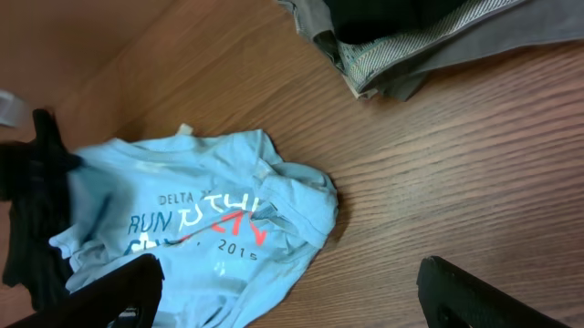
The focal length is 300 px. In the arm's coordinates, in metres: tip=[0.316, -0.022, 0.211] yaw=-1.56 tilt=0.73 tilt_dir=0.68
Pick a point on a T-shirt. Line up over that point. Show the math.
T-shirt: pixel (199, 200)
Going straight down, the gripper lands at: (400, 223)
Offset right in the image ≈ -0.264 m
Offset up in the image ≈ 0.020 m
Image right, in the arm's axes = (cos(yaw), sin(yaw)) = (cos(-1.56), sin(-1.56)) = (0.011, -1.000)
Image up, in the arm's axes = (-sin(yaw), cos(yaw)) = (1.000, 0.011)
Move = offset right * image right + offset up * image up = -0.264 * (0.011, -1.000) + 0.020 * (1.000, 0.011) = (0.017, 0.264) m
New position = tip + move = (0.316, -0.022) + (0.017, 0.264) = (0.333, 0.242) m
Length of the move = sqrt(0.017^2 + 0.264^2) = 0.265 m
Lined up before moving (within 0.02 m)? 0.265 >= 0.02, so no
